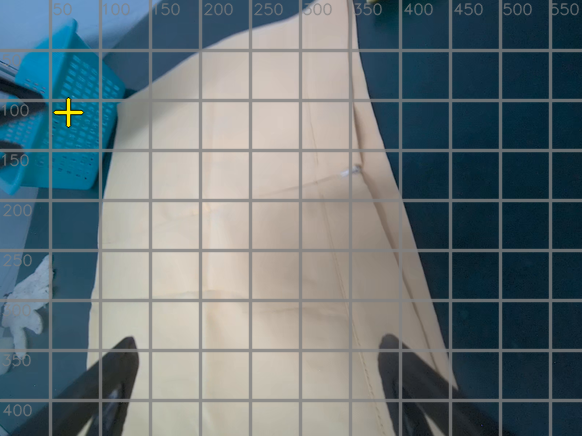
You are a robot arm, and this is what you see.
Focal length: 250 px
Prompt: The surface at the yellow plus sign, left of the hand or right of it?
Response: left

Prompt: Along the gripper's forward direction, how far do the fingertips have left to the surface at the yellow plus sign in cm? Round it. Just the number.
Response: 33

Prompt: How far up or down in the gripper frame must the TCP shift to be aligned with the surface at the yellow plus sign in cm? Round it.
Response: up: 4

